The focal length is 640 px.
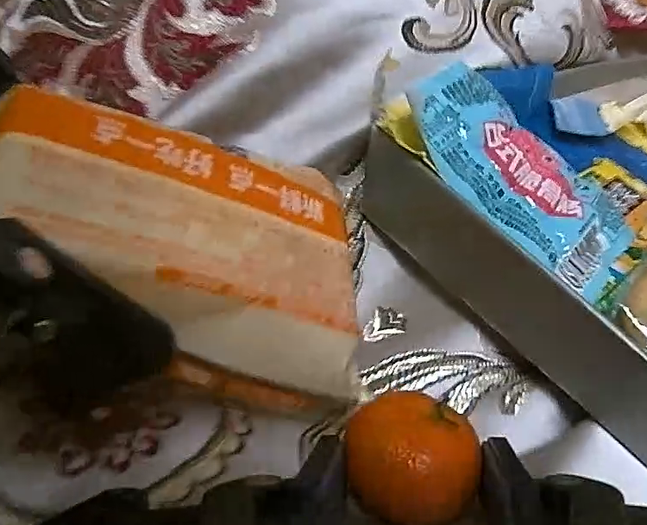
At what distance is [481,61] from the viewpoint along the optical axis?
10.06 inches

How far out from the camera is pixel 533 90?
25.7 cm

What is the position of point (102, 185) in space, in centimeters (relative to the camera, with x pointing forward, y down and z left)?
(13.1, -1.7, 4.7)

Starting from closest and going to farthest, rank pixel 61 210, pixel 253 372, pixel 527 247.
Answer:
pixel 61 210
pixel 253 372
pixel 527 247

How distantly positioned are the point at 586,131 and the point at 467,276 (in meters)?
0.131

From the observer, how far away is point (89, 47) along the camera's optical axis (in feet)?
0.701

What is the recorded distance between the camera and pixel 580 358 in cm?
16.7

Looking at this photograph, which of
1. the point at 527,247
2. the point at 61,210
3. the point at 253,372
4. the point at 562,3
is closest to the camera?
the point at 61,210

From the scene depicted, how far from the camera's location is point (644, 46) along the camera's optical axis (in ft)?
1.088

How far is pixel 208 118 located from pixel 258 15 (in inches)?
1.88

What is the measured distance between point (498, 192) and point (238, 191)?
0.280 ft

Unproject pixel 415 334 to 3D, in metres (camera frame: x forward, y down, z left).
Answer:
(0.213, 0.024, -0.031)

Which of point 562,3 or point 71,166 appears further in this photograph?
point 562,3

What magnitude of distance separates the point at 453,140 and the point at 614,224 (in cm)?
6.6

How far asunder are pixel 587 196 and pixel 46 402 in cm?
17.9

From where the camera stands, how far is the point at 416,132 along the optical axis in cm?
20.2

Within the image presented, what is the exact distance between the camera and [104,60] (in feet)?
0.707

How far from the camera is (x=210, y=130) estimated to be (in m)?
0.210

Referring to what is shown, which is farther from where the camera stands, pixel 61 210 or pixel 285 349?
pixel 285 349

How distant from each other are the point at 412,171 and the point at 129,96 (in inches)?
4.07

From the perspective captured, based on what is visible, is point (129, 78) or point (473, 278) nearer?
point (473, 278)

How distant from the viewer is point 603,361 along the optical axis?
0.160 meters

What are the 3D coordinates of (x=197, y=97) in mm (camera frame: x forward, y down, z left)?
(212, -56, 44)
